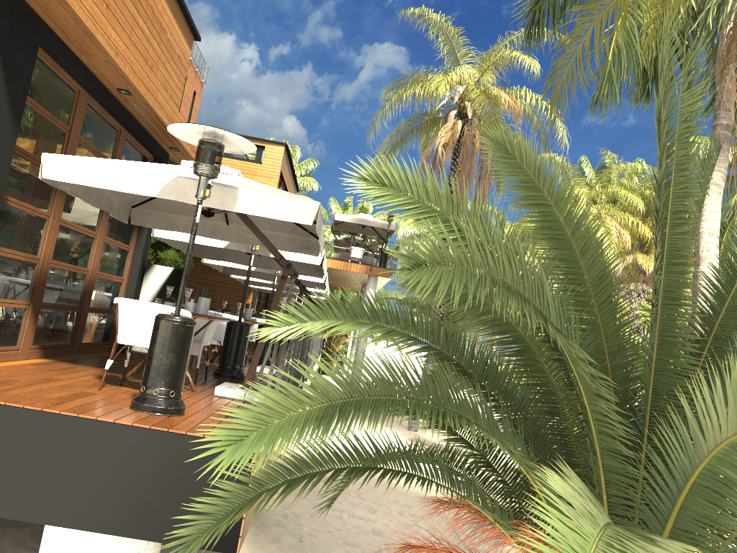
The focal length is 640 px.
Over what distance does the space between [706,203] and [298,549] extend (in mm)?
8302

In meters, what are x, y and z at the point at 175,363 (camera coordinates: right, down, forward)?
(-1.42, 0.73, 4.72)

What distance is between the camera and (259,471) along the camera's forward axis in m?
3.65

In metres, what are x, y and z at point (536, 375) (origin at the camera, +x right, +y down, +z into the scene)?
(1.19, 0.79, 4.53)

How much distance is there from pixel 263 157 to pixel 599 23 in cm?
1693

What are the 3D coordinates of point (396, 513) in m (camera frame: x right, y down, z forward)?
(0.45, 3.90, 9.99)

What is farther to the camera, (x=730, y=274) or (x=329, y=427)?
(x=730, y=274)

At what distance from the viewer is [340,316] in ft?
14.5

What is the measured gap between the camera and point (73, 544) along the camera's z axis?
4.22 metres

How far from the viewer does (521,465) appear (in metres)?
3.52

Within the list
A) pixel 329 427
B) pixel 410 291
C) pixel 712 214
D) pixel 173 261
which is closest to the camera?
pixel 329 427

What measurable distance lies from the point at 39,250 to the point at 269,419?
4530 mm

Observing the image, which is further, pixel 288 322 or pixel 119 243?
pixel 119 243

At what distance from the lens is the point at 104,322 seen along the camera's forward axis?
8493 mm

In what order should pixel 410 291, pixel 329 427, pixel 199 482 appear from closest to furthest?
pixel 329 427, pixel 199 482, pixel 410 291

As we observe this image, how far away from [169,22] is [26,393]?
18.7ft

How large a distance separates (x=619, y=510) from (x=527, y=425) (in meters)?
0.76

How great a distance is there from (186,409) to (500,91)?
15.9m

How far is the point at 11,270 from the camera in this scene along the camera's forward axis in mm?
5899

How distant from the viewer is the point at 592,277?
14.2 feet

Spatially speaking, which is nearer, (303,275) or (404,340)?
(404,340)

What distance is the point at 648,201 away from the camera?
89.1 ft

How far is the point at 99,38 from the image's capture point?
568 centimetres
